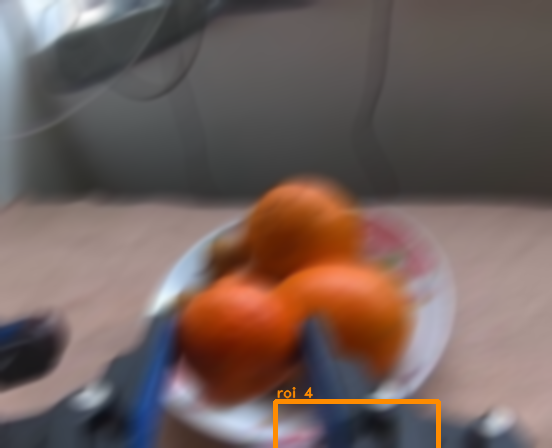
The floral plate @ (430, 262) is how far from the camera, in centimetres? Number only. 21.8
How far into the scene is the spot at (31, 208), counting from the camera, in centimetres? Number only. 44.4
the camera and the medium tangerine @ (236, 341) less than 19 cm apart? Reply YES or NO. YES
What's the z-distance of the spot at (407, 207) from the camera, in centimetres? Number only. 30.9
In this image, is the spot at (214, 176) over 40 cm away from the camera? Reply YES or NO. YES
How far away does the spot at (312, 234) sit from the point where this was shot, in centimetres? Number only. 21.4
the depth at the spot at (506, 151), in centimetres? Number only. 38.5
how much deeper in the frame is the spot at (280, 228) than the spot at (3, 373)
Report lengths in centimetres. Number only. 10.4
